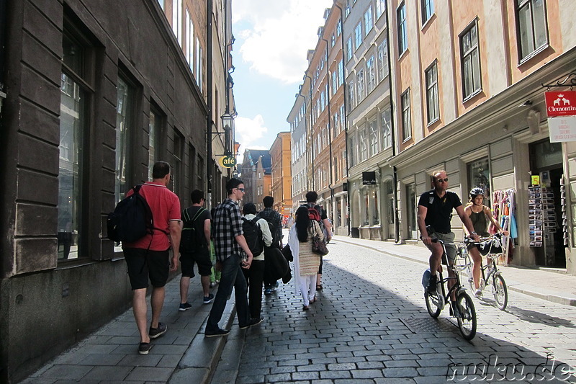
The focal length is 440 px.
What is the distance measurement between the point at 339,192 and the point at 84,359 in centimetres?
3092

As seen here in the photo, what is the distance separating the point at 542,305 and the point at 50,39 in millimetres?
7384

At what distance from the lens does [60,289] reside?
4.20 meters

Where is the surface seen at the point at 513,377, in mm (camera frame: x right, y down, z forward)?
(1873, 1540, 3623)

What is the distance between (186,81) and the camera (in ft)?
39.8

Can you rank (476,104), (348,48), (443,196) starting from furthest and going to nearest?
(348,48)
(476,104)
(443,196)

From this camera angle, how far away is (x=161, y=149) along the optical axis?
368 inches

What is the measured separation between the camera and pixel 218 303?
4.94m

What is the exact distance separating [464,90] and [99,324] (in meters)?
13.0

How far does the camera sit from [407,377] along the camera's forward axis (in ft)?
12.1

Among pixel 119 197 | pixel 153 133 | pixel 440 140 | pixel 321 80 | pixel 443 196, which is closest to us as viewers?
pixel 443 196

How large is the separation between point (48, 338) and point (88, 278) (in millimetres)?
1051

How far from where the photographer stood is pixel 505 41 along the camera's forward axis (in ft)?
37.6

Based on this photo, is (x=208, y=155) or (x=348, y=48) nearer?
(x=208, y=155)

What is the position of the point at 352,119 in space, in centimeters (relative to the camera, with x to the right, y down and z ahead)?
(440, -492, 2973)

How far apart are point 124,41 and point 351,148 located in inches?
998

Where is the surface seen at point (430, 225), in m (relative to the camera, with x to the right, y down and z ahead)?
(1.84, 0.43, 5.59)

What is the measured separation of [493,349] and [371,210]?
22.2 metres

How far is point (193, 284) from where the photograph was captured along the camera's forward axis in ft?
29.6

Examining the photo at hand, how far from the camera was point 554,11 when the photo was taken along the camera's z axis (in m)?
9.50

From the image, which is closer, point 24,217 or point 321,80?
point 24,217

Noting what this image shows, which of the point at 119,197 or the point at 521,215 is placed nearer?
the point at 119,197

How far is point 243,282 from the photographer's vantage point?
212 inches
